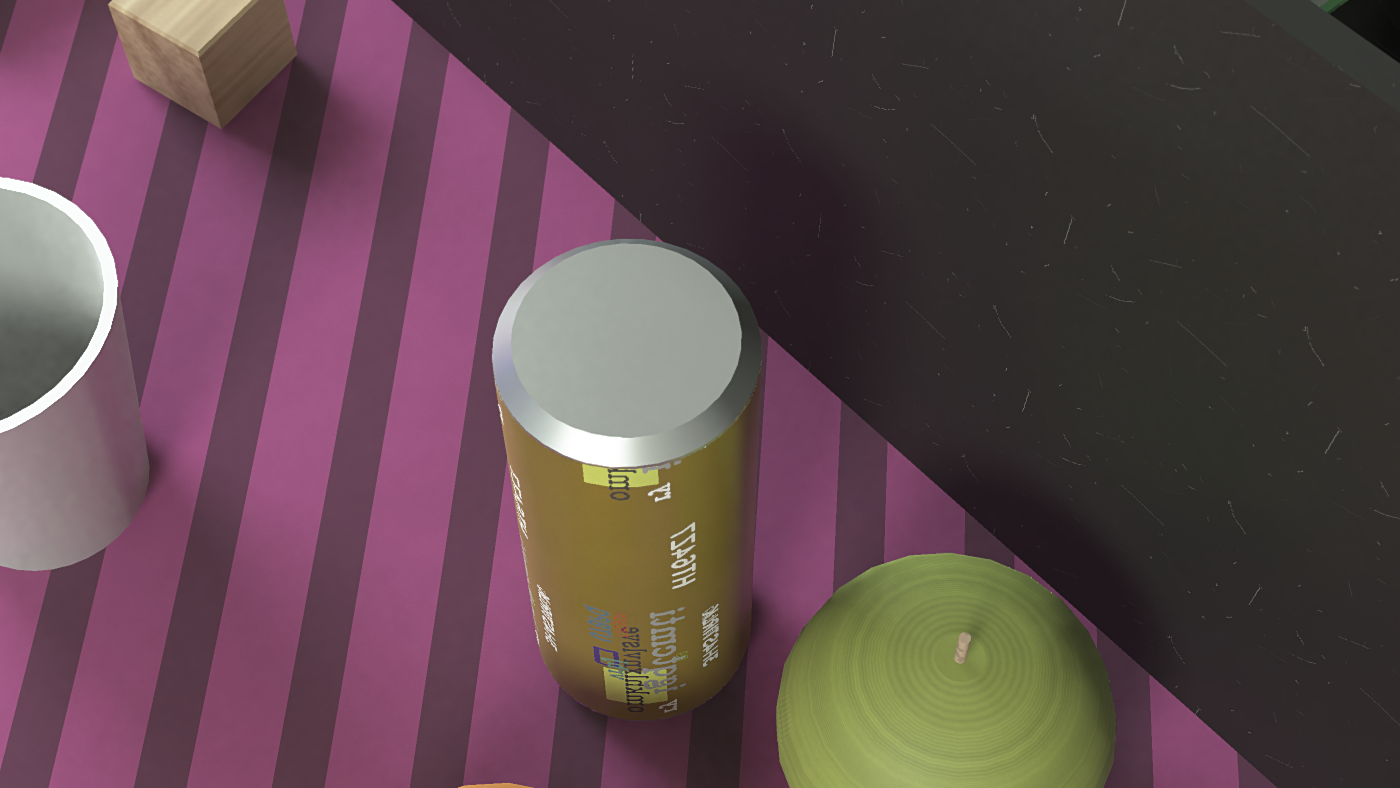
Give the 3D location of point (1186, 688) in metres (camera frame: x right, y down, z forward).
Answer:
(0.117, 0.071, 0.515)

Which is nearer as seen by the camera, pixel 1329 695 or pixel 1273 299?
pixel 1273 299

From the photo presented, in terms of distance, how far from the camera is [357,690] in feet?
1.718

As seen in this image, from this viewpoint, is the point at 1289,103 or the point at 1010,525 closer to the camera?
the point at 1289,103

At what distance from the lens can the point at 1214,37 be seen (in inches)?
14.16

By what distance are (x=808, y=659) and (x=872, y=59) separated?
130mm

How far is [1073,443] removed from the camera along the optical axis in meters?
0.483

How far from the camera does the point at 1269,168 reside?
370mm

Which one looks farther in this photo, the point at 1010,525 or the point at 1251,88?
the point at 1010,525

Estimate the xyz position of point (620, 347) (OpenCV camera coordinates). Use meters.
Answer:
(-0.015, -0.009, 0.416)

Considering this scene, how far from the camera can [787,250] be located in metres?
0.535

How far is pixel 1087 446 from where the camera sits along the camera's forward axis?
47.9cm

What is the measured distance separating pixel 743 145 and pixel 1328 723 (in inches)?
7.49

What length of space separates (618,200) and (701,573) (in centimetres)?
17.2

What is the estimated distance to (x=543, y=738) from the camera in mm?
517

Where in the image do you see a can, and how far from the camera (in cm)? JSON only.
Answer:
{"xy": [634, 470], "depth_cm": 40.8}

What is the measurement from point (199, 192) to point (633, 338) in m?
0.229

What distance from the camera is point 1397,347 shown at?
373 mm
